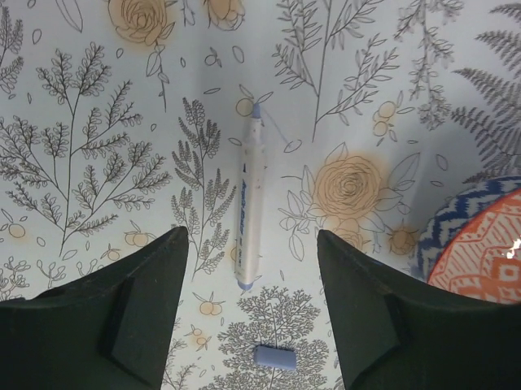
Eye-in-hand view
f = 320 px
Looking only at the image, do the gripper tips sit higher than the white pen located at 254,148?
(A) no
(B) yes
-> A
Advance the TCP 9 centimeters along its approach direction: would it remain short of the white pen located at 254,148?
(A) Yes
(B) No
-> B
